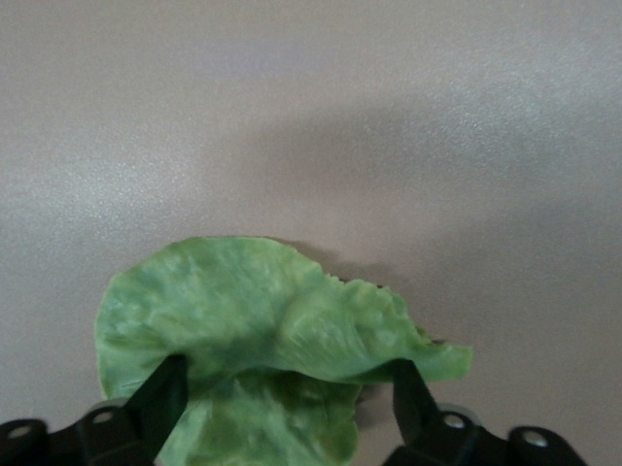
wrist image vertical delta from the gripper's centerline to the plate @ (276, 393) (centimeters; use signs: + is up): Not visible
